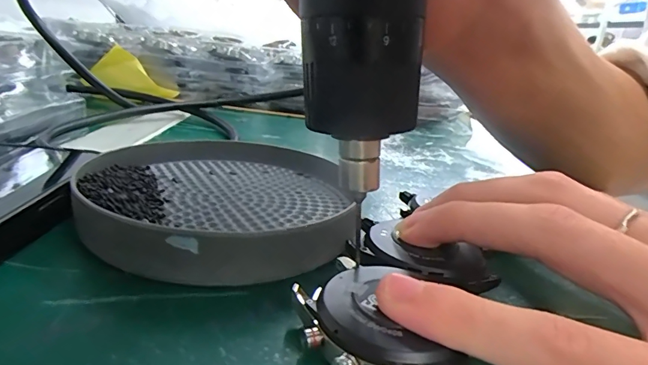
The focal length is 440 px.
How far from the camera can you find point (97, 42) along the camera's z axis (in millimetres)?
445

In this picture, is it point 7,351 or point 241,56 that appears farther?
point 241,56

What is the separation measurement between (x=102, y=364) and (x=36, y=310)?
0.031 m

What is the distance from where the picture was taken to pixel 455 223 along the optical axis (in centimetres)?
14.5

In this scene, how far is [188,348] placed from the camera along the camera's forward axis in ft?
0.372

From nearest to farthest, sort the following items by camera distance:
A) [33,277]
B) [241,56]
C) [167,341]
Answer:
1. [167,341]
2. [33,277]
3. [241,56]

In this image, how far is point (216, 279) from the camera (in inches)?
5.50

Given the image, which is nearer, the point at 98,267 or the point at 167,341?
the point at 167,341

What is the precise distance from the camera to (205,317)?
0.128 meters

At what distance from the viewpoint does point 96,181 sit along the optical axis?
173 mm

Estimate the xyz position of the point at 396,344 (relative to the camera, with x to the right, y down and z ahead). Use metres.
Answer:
(0.018, 0.039, 0.108)

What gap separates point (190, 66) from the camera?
441mm

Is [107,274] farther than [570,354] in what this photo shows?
Yes

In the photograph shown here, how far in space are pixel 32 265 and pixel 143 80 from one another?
1.010ft

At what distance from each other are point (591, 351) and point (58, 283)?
144 millimetres

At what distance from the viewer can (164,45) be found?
436mm

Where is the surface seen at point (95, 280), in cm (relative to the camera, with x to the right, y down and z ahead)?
(-7.2, 3.1, 13.9)

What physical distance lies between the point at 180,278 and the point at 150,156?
102 mm

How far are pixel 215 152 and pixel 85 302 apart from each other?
0.123 m

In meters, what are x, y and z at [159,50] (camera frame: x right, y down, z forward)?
(-0.161, -0.130, 0.435)

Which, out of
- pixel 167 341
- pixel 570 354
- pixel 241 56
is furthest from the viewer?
pixel 241 56

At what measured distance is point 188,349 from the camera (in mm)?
113
